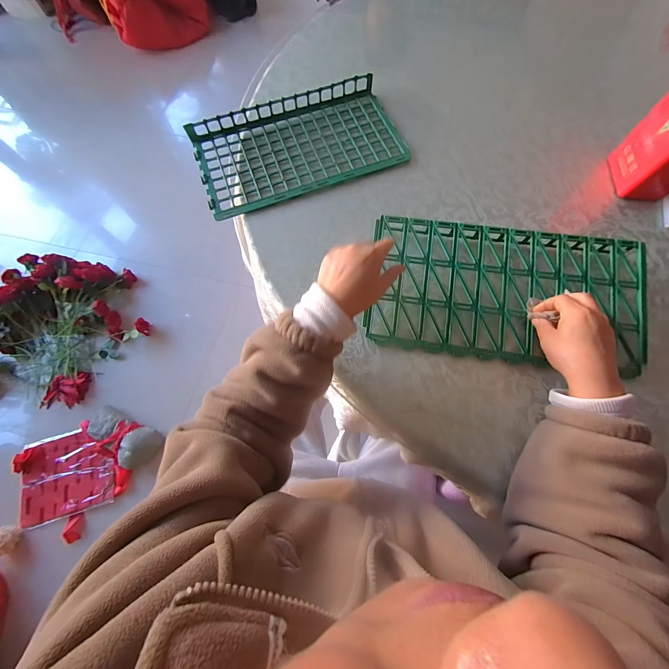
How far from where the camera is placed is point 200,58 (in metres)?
1.931

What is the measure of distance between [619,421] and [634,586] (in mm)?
136

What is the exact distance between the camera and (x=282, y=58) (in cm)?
61.3

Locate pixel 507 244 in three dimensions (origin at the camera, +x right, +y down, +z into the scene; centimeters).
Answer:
(25.1, -13.1, 42.5)

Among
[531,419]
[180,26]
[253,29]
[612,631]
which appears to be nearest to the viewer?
[612,631]

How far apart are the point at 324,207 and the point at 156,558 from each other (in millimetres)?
477

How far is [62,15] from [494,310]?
113.04 inches

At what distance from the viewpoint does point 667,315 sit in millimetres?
420

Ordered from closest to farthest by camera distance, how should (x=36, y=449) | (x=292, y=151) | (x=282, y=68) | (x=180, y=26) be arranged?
(x=292, y=151) → (x=282, y=68) → (x=36, y=449) → (x=180, y=26)

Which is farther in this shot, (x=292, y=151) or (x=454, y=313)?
(x=292, y=151)

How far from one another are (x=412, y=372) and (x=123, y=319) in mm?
1293

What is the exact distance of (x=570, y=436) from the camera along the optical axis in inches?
12.05

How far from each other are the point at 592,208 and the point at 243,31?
7.787ft

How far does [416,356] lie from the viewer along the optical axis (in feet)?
1.353

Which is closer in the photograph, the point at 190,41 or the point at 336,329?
the point at 336,329

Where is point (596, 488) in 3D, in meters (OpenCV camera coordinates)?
(0.252, 0.148, 0.281)

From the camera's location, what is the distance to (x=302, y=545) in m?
0.239

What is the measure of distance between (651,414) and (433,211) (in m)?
0.411

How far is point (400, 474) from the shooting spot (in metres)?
0.552

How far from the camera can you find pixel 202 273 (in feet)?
3.845

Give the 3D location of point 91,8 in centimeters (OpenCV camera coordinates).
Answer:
(-138.3, -185.2, 166.2)

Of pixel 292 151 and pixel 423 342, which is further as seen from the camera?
pixel 292 151

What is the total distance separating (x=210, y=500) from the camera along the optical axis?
9.69 inches
